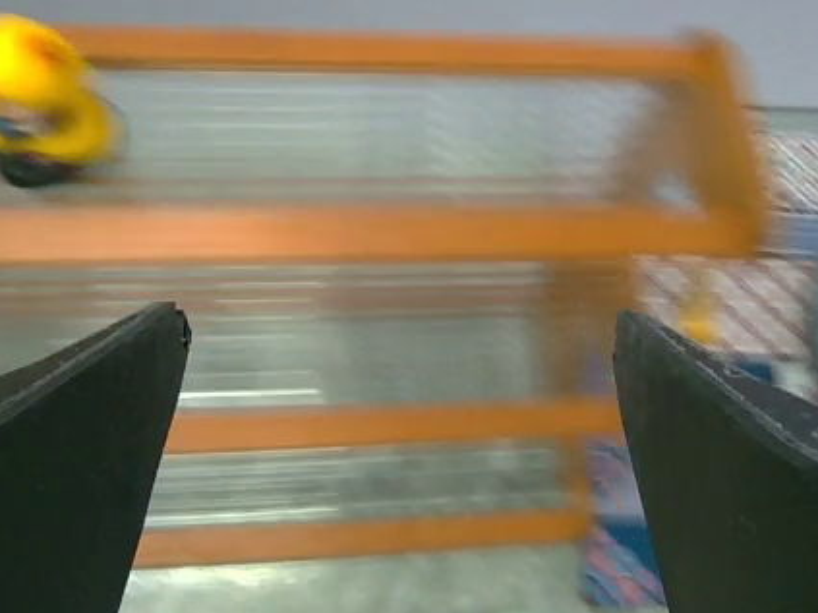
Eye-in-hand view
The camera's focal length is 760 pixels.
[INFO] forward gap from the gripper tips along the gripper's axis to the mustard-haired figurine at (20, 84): 3.8 inches
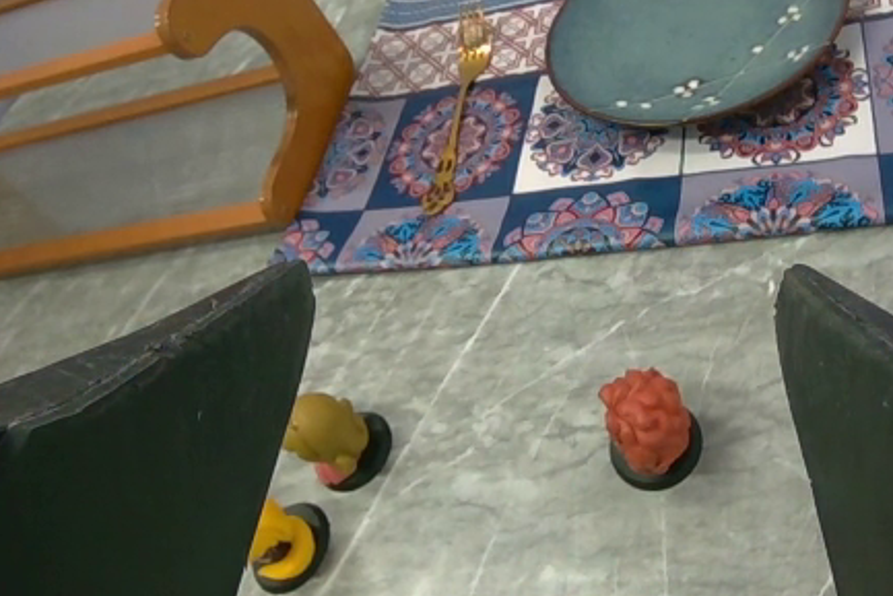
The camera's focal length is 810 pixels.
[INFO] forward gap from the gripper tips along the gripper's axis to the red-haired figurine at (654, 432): 2.4 inches
